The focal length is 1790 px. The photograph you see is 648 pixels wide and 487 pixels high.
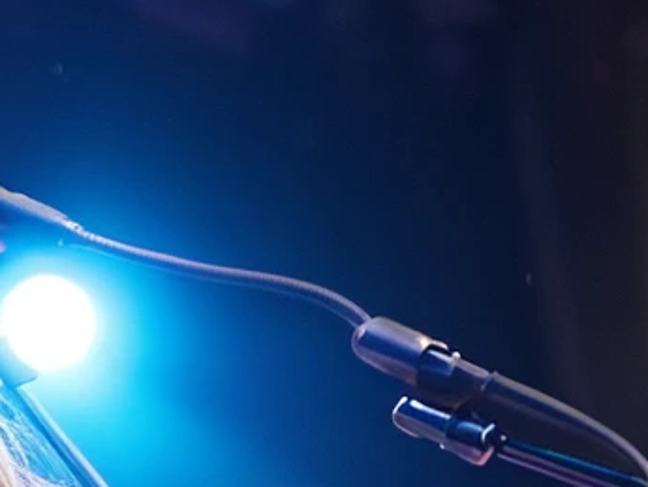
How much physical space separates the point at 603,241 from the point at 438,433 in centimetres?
437

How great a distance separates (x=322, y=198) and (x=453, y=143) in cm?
46

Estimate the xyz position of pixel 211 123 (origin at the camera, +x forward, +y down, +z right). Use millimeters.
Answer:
(5317, -357, -333)

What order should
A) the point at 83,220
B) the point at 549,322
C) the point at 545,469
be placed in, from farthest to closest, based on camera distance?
the point at 549,322, the point at 83,220, the point at 545,469

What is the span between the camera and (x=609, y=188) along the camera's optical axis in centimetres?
584

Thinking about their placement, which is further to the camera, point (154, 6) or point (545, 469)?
point (154, 6)

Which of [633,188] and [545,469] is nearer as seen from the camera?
[545,469]

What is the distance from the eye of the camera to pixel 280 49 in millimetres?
5385

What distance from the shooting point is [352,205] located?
5566 millimetres

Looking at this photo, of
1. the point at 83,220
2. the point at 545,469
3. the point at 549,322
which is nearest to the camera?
the point at 545,469

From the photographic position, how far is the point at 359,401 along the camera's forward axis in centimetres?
556

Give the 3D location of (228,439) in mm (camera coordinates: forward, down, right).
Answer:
(5258, 569, -280)

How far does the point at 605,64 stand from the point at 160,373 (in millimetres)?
1757

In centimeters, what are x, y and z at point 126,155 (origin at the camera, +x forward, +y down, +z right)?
(509, -25, -56)

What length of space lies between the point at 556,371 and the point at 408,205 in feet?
2.27

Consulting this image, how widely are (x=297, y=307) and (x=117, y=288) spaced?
686 millimetres

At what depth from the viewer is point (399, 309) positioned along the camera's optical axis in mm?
5477

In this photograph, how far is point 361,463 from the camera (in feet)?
18.3

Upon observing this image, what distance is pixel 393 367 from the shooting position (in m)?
1.53

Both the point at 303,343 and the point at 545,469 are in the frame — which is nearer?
the point at 545,469

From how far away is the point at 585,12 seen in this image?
18.5ft

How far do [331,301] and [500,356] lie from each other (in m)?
4.17

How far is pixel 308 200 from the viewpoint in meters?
5.50
